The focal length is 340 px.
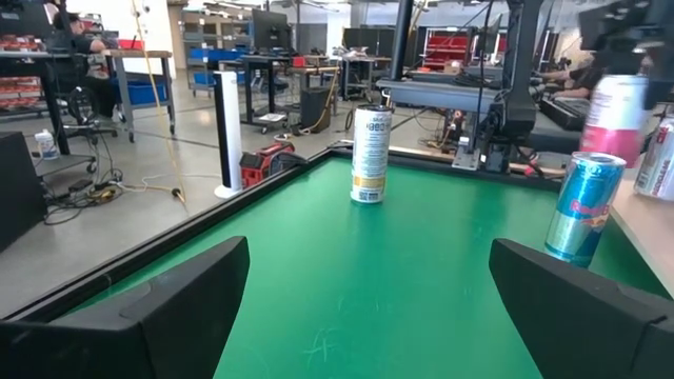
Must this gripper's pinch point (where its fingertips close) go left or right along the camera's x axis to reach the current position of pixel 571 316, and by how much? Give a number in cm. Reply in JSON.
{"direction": "right", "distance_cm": 4.1}

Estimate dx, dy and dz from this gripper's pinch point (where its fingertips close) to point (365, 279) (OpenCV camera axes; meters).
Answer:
(0.019, 0.078, 0.271)

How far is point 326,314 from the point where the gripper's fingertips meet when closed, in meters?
0.239

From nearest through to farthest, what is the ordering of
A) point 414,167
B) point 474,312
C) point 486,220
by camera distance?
point 474,312, point 486,220, point 414,167

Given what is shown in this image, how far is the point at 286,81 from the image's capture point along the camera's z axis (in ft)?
16.007

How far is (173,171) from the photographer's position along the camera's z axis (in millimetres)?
2747

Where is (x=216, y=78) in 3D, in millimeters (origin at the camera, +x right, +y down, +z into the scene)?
(-826, -764, 2270)

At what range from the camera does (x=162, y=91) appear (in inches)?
151.91

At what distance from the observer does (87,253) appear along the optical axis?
169.4 cm

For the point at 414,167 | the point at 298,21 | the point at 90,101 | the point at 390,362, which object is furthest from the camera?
the point at 298,21

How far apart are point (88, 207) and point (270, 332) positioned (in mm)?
2394

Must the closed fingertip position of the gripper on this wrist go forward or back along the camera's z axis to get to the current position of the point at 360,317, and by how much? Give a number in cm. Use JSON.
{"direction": "forward", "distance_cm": 21.4}

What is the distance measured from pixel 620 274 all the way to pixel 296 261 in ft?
1.293

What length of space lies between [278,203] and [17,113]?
376.2cm

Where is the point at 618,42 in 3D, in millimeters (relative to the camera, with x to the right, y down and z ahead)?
(371, -200, 449)

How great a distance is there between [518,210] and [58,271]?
1.905 metres

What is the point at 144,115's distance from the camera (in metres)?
4.377

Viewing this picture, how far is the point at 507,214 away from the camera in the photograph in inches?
22.04

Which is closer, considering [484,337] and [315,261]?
[484,337]

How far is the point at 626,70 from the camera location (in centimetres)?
44.8

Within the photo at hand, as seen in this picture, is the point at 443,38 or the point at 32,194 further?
the point at 443,38

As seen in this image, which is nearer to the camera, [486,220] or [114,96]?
[486,220]

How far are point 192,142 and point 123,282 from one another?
3521 mm

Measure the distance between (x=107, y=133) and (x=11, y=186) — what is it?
1966 mm

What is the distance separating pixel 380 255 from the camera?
426 mm

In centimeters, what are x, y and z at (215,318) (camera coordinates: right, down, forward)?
(-3.1, 3.1, 8.4)

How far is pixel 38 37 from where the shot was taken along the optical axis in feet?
8.085
